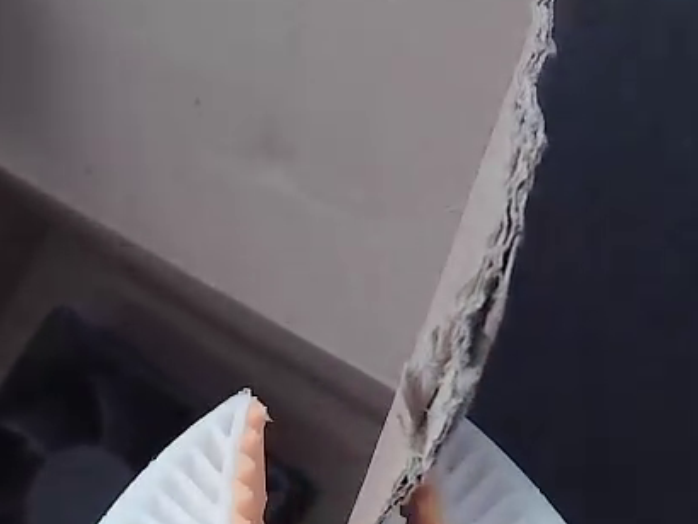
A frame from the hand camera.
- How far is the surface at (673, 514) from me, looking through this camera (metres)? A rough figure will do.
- Close to 0.25 metres.
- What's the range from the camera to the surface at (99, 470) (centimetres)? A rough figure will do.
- I'd estimate 26 centimetres.
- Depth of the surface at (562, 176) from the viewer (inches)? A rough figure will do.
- It's 12 inches away.
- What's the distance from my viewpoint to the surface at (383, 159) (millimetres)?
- Close to 172 millimetres.
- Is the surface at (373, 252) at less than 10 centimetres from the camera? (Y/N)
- N
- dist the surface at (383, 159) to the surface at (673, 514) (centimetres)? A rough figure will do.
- Estimated: 15 centimetres.
